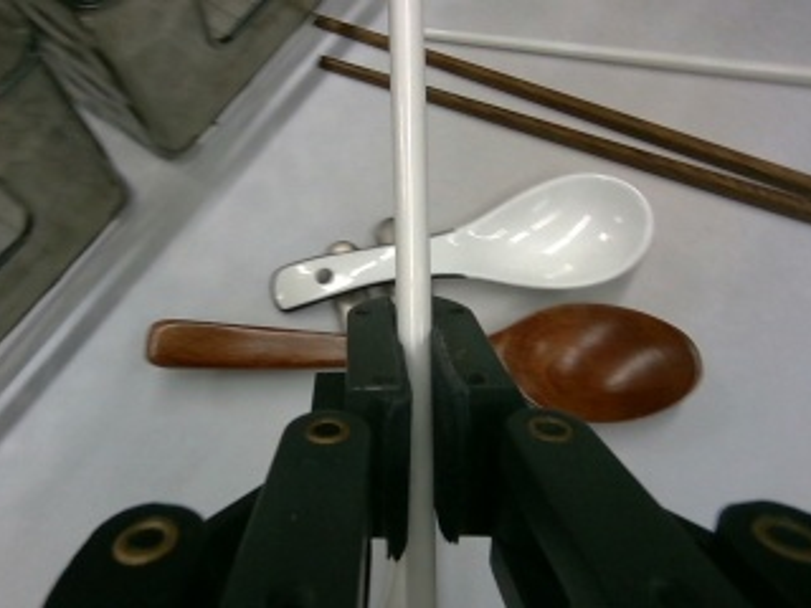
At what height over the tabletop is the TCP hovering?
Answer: 8.3 cm
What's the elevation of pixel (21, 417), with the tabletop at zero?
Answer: 0.0 cm
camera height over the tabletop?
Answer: 19.3 cm
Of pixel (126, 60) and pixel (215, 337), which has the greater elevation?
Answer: pixel (126, 60)
